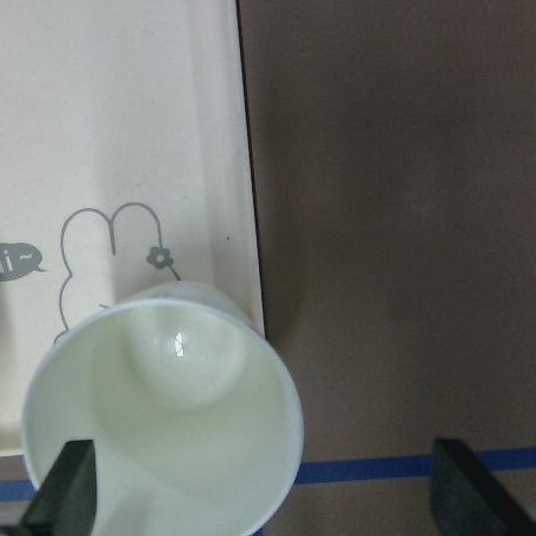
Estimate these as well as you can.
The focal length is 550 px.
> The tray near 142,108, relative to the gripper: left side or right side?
left
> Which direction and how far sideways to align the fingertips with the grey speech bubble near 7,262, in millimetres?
left by 104 mm
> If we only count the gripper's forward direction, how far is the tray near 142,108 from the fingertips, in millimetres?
72 mm
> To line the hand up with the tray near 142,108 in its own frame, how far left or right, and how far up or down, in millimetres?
left by 47 mm / up by 108 mm
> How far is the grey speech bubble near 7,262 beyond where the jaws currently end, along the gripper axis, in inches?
3 in
